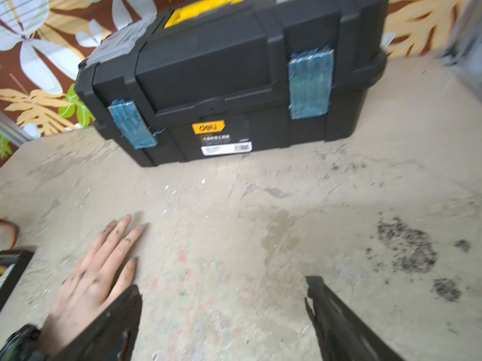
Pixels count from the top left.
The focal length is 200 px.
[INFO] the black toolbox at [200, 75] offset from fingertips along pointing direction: 0.219 meters
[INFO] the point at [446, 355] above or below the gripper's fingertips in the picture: below
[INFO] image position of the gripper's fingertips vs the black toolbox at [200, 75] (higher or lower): lower
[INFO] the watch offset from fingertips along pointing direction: 0.047 meters
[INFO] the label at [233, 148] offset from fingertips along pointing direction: 0.271 meters
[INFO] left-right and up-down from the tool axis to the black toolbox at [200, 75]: 0.032 meters left / 0.083 meters up
